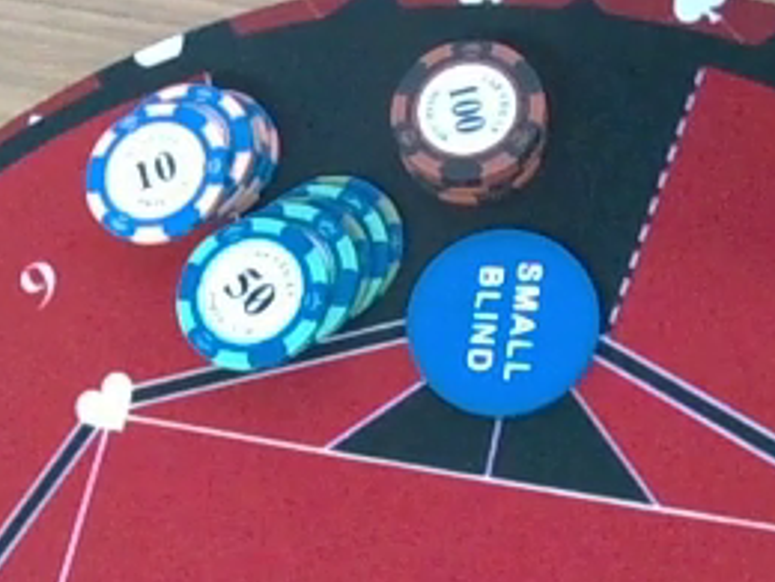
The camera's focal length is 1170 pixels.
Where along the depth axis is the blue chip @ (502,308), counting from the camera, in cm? I'd estimate 29.3 cm.
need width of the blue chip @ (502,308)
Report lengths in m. Something like 0.047 m.
